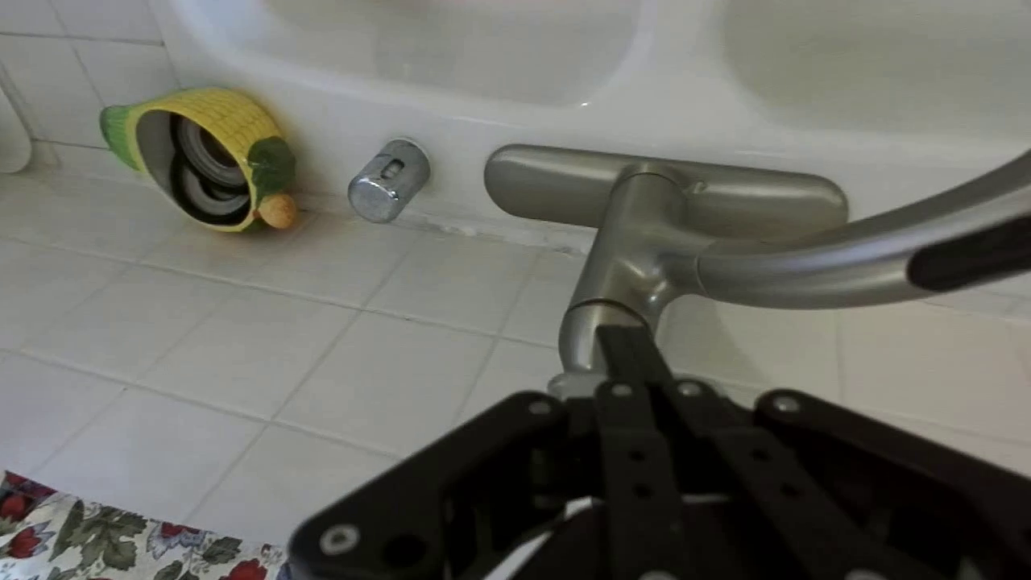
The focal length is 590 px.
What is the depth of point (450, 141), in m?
0.46
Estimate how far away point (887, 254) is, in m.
0.21
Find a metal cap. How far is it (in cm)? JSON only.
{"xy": [391, 181], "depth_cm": 43.8}
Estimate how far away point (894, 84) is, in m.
0.35
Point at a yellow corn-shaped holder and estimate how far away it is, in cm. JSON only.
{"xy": [213, 120], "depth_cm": 44.9}
